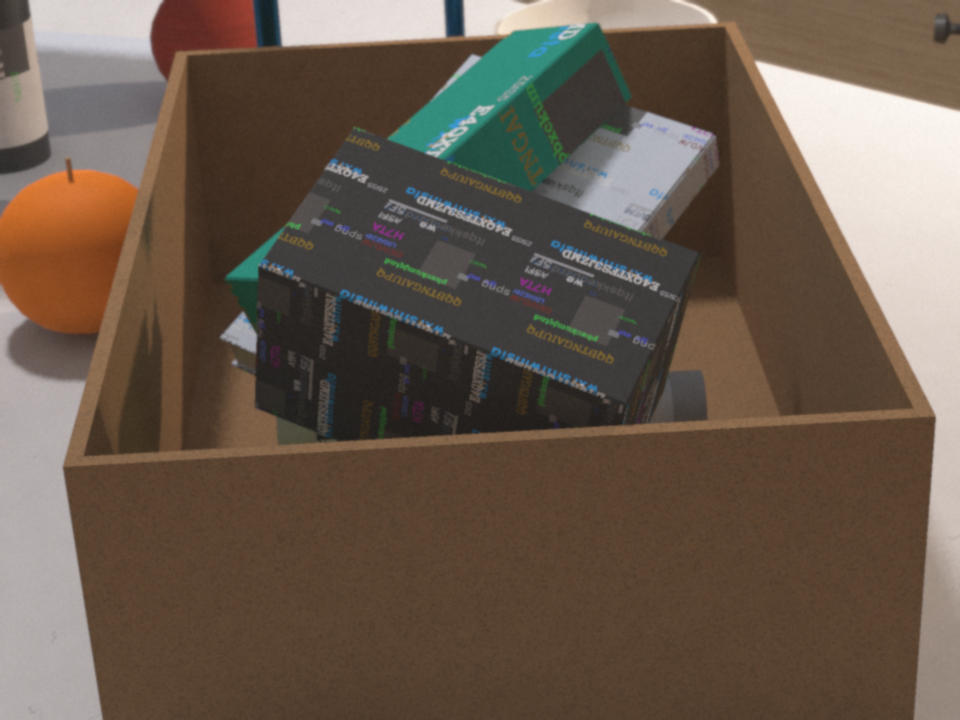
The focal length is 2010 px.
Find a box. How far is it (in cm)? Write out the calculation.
Position in the image: (459, 306)
Opposite edges: (266, 255), (659, 398)
Size in pixels = √((659 − 266)² + (398 − 255)²) = 418 px
Real size ≈ 14.2 cm
Depth = focal length × real size ÷ size in pixels = 2010 × 14.2 ÷ 418 = 68.3 cm
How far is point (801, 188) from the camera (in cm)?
76.5
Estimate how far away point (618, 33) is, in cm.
93.1
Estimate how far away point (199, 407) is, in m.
0.869
